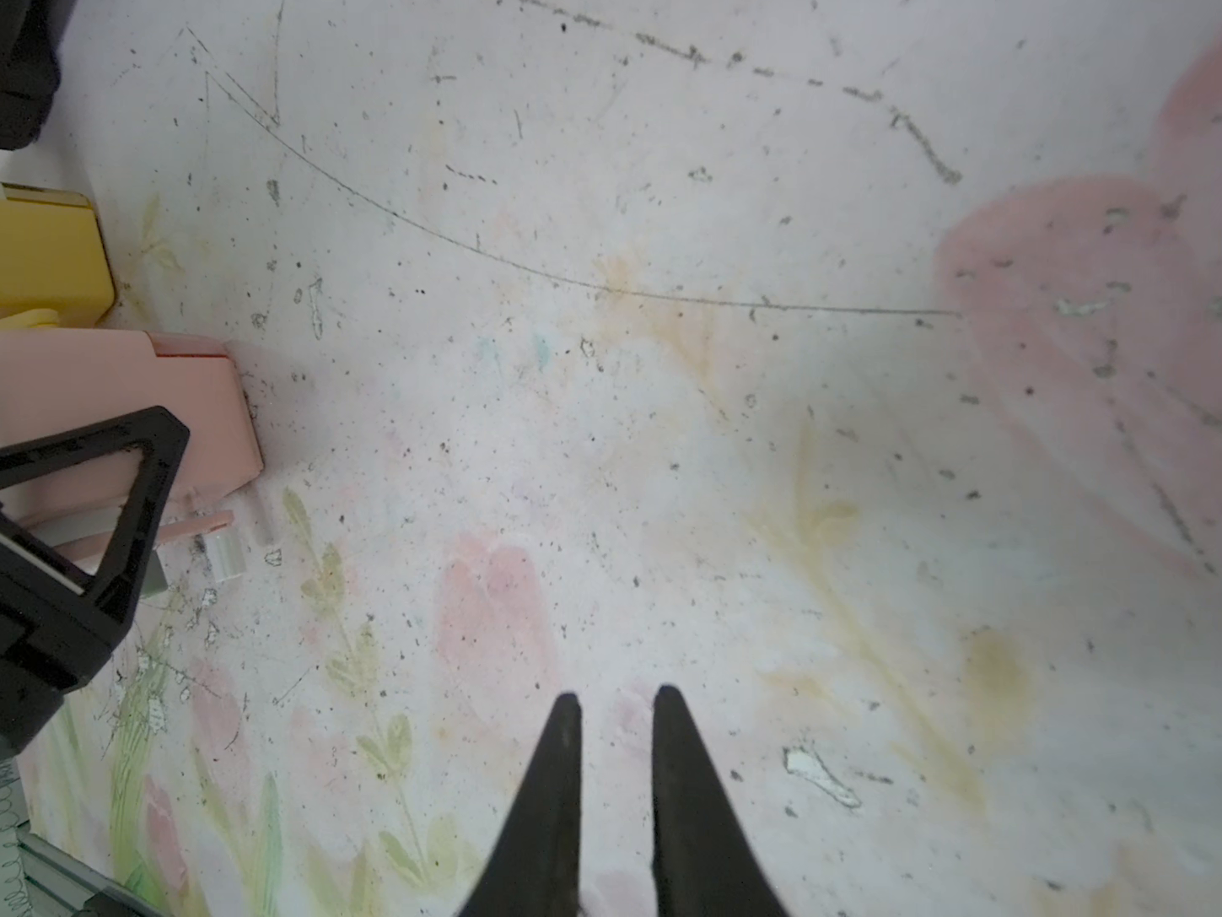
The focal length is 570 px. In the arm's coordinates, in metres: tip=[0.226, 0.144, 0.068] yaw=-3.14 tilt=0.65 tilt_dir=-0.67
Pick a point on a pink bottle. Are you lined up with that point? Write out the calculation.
Pink bottle: pixel (29, 384)
Going straight down, the gripper lands at: (728, 599)
Gap right in the image ≈ -0.222 m
Gap up in the image ≈ 0.046 m
Image right, in the arm's axes = (cos(yaw), sin(yaw)) = (cos(-3.14), sin(-3.14)) = (-1.000, -0.002)
Image up, in the arm's axes = (-sin(yaw), cos(yaw)) = (0.002, -1.000)
Move = gap right × image right + gap up × image up = -0.222 × (-1.000, -0.002) + 0.046 × (0.002, -1.000) = (0.222, -0.046) m
Target = tip + move = (0.226, 0.144) + (0.222, -0.046) = (0.448, 0.098) m
Distance to move = √(0.222² + (-0.046)²) = 0.227 m
Lined up (within 0.02 m)? 0.227 ≥ 0.02, so no
